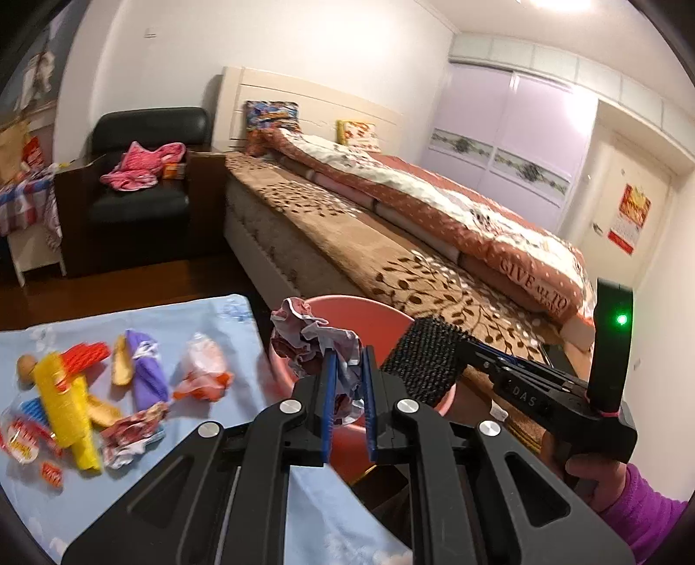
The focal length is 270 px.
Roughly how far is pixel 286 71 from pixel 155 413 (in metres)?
2.098

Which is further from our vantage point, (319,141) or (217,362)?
(319,141)

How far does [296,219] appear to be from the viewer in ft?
2.308

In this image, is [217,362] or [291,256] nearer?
[217,362]

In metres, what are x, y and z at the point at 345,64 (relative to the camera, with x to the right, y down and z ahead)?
(-0.020, -1.825, 1.642)

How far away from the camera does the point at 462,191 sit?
1549 mm

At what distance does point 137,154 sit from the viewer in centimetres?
95.6

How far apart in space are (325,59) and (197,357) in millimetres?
2255

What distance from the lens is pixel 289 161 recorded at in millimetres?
1208

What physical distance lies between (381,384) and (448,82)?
11.459ft

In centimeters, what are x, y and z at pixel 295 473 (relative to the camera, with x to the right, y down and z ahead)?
(-4.5, 16.0, 18.6)

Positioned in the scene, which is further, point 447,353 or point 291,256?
point 291,256

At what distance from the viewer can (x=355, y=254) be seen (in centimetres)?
58.0

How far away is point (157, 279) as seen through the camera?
1024mm

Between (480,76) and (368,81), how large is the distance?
139.7cm

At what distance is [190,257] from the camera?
120.3 centimetres

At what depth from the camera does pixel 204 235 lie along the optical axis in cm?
119.1

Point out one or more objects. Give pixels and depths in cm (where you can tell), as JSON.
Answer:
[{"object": "black armchair", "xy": [148, 174], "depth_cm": 99.9}, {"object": "blue cloth", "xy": [147, 460]}, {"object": "pink bucket", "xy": [374, 313], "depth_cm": 39.9}]
